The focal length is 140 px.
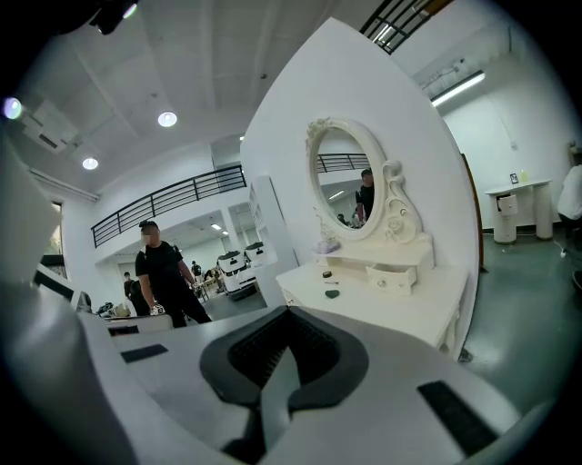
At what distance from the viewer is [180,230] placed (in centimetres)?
372.7

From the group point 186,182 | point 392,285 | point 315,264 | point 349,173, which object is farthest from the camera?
point 186,182

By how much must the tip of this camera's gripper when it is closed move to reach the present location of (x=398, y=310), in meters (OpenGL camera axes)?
(0.296, -0.138, -0.182)

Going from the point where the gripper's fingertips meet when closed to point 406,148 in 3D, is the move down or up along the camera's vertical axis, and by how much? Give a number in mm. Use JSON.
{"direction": "up", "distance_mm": 369}

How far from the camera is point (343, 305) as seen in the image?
42.0 centimetres

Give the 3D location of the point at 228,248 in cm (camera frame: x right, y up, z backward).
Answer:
(-261.5, -39.7, -545.8)

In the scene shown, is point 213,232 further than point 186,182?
Yes

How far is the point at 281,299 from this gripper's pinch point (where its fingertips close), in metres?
1.783

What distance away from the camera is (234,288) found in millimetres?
2796

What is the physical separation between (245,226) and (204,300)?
8.519ft

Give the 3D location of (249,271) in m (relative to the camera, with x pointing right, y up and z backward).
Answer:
(-0.595, -0.463, -1.898)

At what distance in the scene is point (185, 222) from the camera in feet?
11.135

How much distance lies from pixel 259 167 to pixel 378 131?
2031 mm

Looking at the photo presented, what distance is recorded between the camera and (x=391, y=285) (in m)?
0.352

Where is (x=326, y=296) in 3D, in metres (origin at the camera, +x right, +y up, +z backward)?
(0.140, -0.231, -0.517)

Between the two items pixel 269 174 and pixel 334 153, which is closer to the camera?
pixel 334 153

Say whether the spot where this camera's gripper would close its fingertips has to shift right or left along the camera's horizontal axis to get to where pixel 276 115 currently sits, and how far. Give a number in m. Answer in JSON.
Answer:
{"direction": "left", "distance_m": 0.125}

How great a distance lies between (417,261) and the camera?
310mm

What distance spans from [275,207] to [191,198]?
3.274m

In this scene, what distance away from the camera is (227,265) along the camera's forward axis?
9.132ft

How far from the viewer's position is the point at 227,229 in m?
3.649

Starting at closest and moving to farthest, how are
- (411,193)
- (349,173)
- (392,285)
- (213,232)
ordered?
(392,285) < (411,193) < (349,173) < (213,232)

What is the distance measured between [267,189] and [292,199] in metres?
0.567

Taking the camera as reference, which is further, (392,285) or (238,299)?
(238,299)

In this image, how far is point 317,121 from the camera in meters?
0.584

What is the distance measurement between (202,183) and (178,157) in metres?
1.347

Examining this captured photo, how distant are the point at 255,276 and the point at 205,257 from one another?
4639mm
